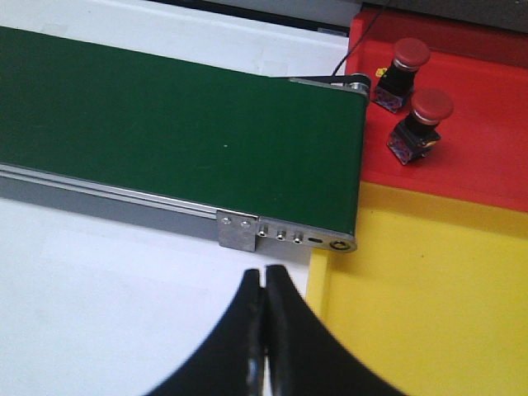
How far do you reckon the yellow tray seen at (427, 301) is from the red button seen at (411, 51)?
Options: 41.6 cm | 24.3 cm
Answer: 24.3 cm
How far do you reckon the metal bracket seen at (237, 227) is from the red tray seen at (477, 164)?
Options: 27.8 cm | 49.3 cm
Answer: 27.8 cm
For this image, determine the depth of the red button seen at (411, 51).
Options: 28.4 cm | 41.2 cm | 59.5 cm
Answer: 41.2 cm
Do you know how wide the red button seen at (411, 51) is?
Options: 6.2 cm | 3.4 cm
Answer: 3.4 cm
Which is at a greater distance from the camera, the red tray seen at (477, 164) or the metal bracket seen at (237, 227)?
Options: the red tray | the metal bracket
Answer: the red tray
